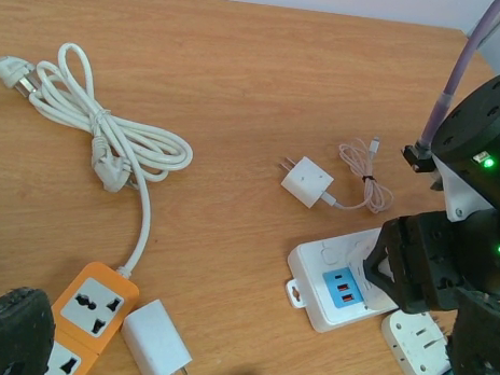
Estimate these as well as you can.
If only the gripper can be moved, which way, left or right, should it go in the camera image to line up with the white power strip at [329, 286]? Right.
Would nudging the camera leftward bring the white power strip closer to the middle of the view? No.
